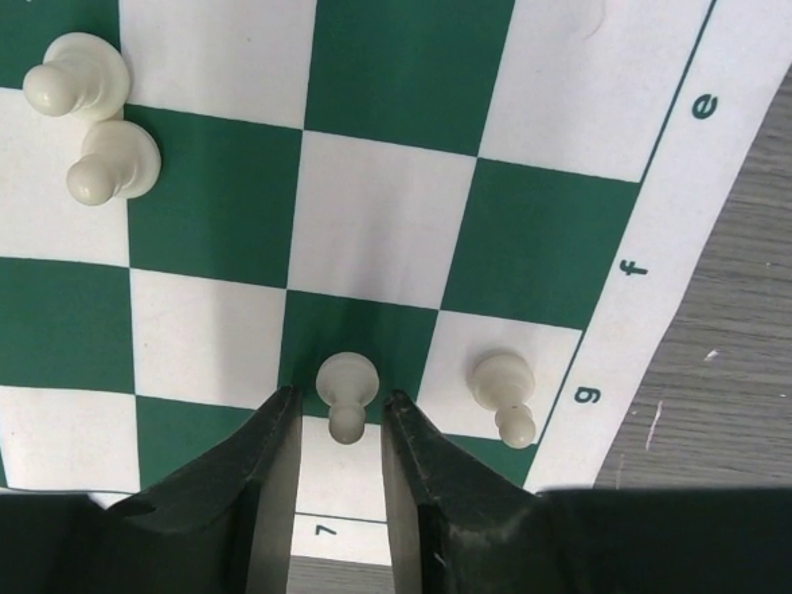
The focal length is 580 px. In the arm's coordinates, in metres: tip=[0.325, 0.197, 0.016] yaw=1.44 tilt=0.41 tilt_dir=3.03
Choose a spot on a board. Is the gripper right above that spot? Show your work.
Board: pixel (437, 195)
Going straight down, the gripper lands at: (337, 400)
Gap right in the picture: about 0.022 m
Gap up in the picture: about 0.052 m
Picture right, in the arm's axes = (cos(yaw), sin(yaw)) = (cos(1.44), sin(1.44)) = (0.130, 0.991)
Picture up, in the arm's axes = (-sin(yaw), cos(yaw)) = (-0.991, 0.130)
Move = gap right * picture right + gap up * picture up = 0.022 * (0.130, 0.991) + 0.052 * (-0.991, 0.130) = (-0.049, 0.029) m
Target = tip + move = (0.325, 0.197) + (-0.049, 0.029) = (0.276, 0.226) m
Distance to move = sqrt((-0.049)^2 + 0.029^2) = 0.057 m
Lined up (within 0.02 m)? 0.057 >= 0.02, so no
